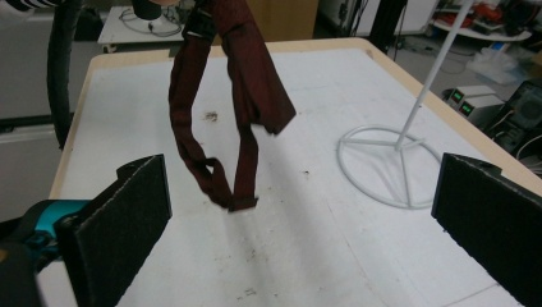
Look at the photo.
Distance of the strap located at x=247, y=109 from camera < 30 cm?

Yes

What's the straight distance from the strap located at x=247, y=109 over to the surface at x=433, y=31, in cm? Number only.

293.1

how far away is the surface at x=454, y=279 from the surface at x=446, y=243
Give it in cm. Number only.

3.6

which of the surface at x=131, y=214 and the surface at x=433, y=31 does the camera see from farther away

surface at x=433, y=31

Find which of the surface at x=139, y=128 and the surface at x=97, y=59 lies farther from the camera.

surface at x=97, y=59

